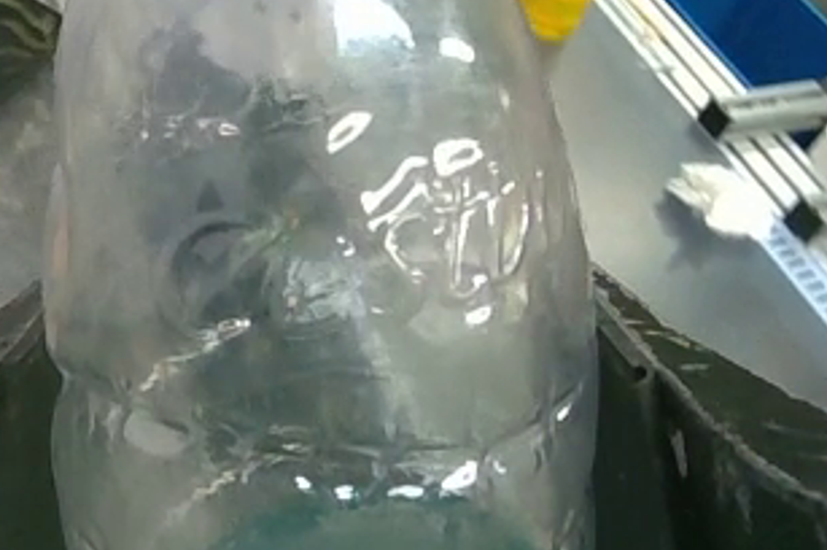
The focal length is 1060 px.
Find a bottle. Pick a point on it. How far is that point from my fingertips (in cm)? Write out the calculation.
Where the fingertips would meet: pixel (330, 257), depth ≈ 14.9 cm
Bottle: pixel (321, 322), depth ≈ 8.6 cm
Ahead = object depth - fingertip depth = 8.6 - 14.9 = -6.3 cm
Right of the fingertips ≈ 0.0 cm
Down from the fingertips ≈ -0.3 cm
Total distance = √(ahead² + right² + down²) = √((-6.3)² + 0.0² + (-0.3)²) = 6.3 cm
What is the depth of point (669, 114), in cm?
88.3
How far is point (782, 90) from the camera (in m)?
0.91
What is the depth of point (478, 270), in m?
0.09
